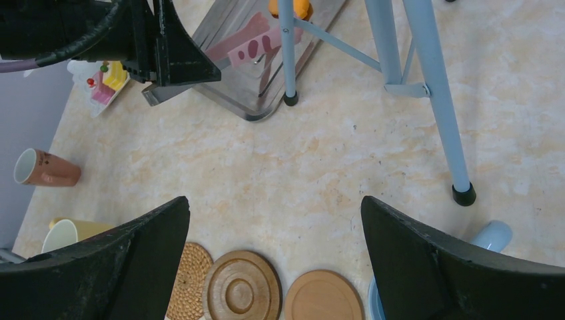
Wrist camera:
[request] Width across the brown cup near (47, 170), please. [centimeters] Digits only.
[reply] 7
